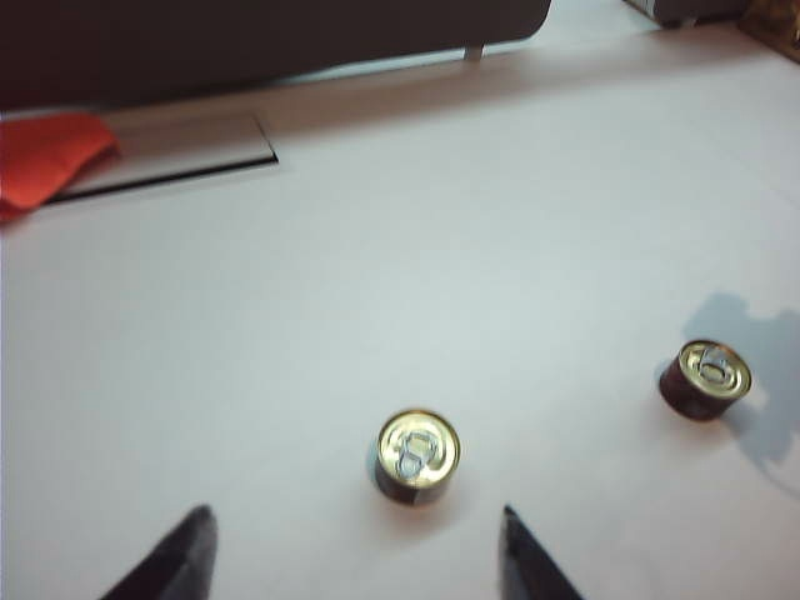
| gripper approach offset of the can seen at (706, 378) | 28 cm |
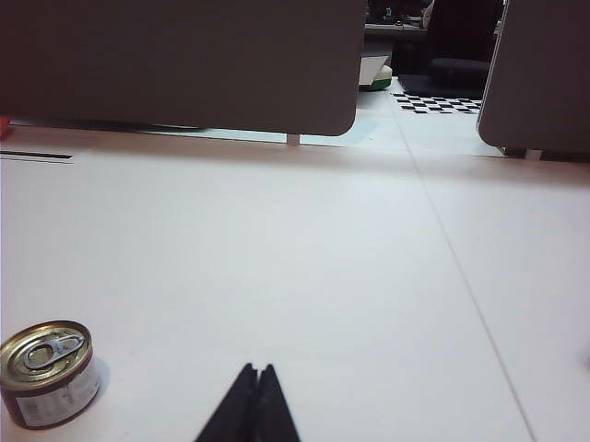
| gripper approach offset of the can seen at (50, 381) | 9 cm |
